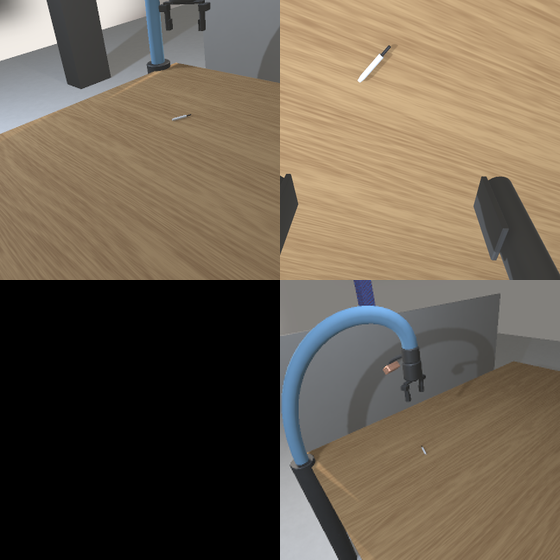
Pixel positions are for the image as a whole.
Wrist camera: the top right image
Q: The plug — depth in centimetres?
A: ~31.5 centimetres.
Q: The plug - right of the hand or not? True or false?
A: False.
